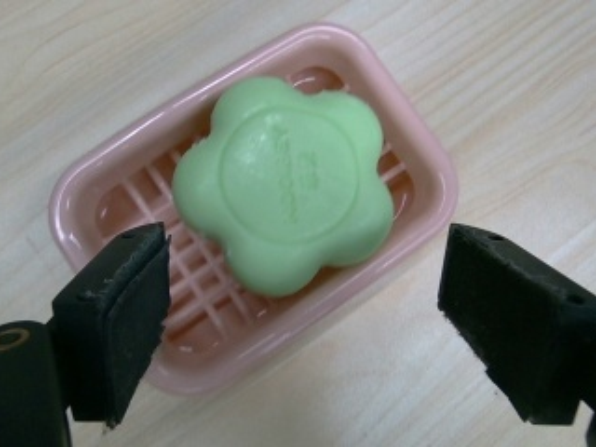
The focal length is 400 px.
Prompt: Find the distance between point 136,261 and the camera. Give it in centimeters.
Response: 7.6 cm

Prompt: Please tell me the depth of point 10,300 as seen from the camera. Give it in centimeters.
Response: 14.5 cm

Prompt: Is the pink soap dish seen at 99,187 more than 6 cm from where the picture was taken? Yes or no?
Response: Yes

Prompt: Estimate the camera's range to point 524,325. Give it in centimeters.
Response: 7.5 cm

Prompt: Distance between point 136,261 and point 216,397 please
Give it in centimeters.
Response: 9.5 cm

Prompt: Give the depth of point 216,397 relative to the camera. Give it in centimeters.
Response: 15.1 cm

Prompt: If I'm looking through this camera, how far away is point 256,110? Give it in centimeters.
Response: 11.3 cm

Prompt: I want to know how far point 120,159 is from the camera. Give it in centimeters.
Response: 12.9 cm

